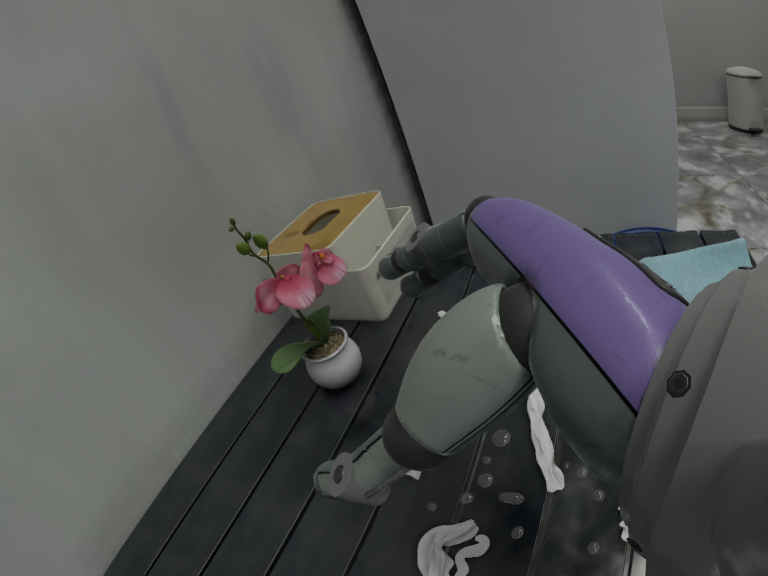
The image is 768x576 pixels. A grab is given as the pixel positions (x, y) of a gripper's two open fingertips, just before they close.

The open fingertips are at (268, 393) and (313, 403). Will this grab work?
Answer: No

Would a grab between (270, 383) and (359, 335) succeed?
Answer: Yes

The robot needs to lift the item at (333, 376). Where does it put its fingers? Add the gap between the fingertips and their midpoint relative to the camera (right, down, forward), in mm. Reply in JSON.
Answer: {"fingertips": [[296, 323], [350, 327]], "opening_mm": 68, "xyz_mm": [-58, 35, 350]}

